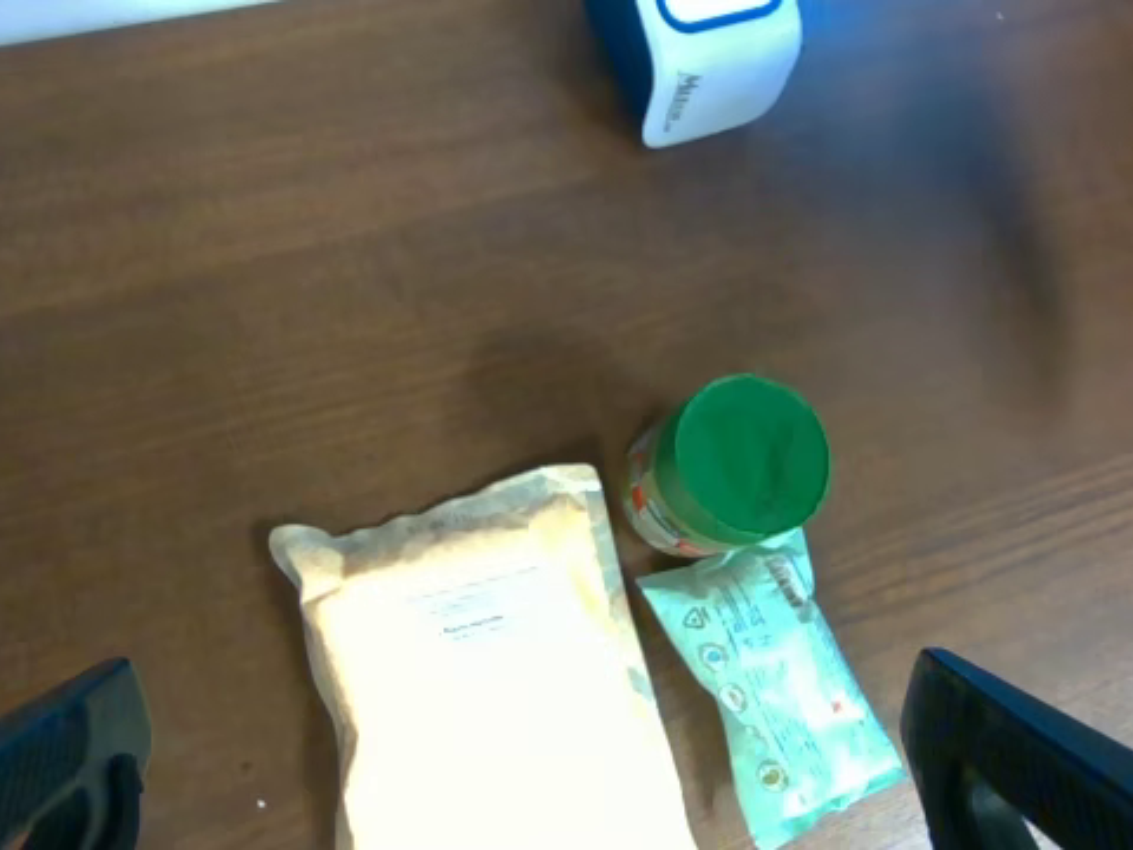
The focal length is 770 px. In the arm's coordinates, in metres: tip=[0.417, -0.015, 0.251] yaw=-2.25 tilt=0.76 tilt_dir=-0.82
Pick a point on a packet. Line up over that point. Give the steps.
Packet: at (473, 641)
Spot straight below the gripper: (451, 669)
Error right in the image ~ 0.009 m
Error up in the image ~ 0.011 m
Image right, in the arm's axes = (cos(yaw), sin(yaw)) = (cos(-2.25), sin(-2.25)) = (-0.628, -0.778)
Image up, in the arm's axes = (-sin(yaw), cos(yaw)) = (0.778, -0.628)
Move = error right * image right + error up * image up = 0.009 * (-0.628, -0.778) + 0.011 * (0.778, -0.628) = (0.003, -0.014) m
Goal = tip + move = (0.417, -0.015) + (0.003, -0.014) = (0.420, -0.029) m
Length of the move = sqrt(0.003**2 + (-0.014)**2) = 0.014 m
Lined up before moving (within 0.02 m)? 0.014 < 0.02, so yes
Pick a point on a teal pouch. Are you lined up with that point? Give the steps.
Teal pouch: at (815, 756)
Spot straight below the gripper: (451, 669)
Error right in the image ~ 0.154 m
Error up in the image ~ -0.035 m
Image right, in the arm's axes = (cos(yaw), sin(yaw)) = (cos(-2.25), sin(-2.25)) = (-0.628, -0.778)
Image up, in the arm's axes = (-sin(yaw), cos(yaw)) = (0.778, -0.628)
Move = error right * image right + error up * image up = 0.154 * (-0.628, -0.778) + (-0.035) * (0.778, -0.628) = (-0.124, -0.098) m
Goal = tip + move = (0.417, -0.015) + (-0.124, -0.098) = (0.293, -0.113) m
Length of the move = sqrt((-0.124)**2 + (-0.098)**2) = 0.158 m
Lined up (within 0.02 m)? 0.158 >= 0.02, so no
